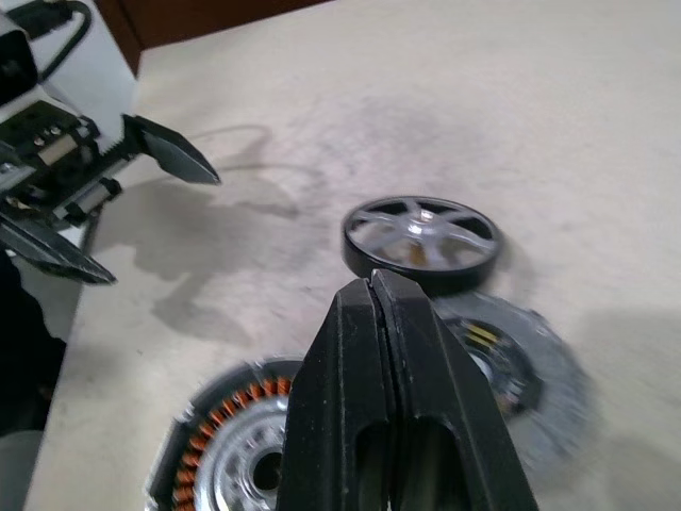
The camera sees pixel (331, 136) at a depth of 0.337 m.
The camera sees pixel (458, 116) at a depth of 0.322 m.
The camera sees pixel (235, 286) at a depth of 0.250 m.
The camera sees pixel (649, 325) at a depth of 0.186 m.
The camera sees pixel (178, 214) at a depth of 0.308 m.
